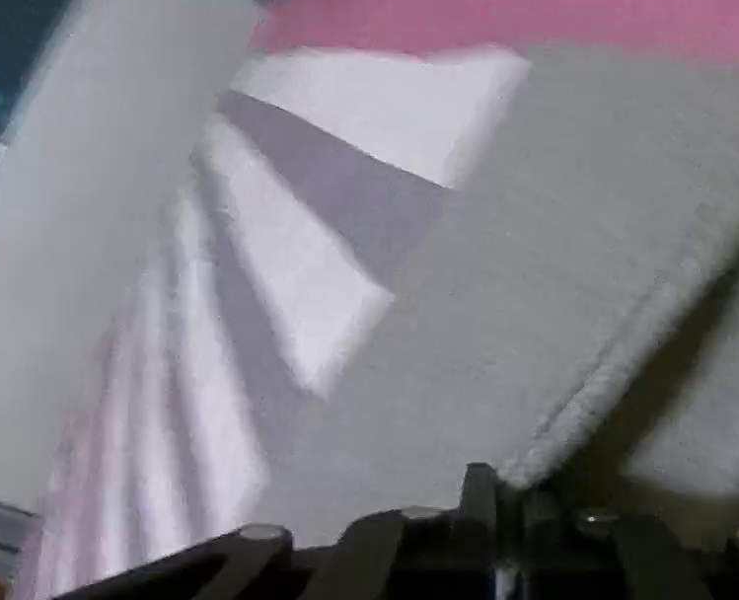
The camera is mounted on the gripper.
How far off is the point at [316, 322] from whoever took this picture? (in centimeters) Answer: 35.5cm
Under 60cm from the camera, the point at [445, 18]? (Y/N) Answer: Y
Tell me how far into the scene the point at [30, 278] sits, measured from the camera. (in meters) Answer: 1.806m
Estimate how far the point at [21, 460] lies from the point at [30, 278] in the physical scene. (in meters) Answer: 0.508m
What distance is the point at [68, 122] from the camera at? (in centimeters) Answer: 175.1cm
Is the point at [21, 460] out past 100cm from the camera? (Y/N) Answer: Y
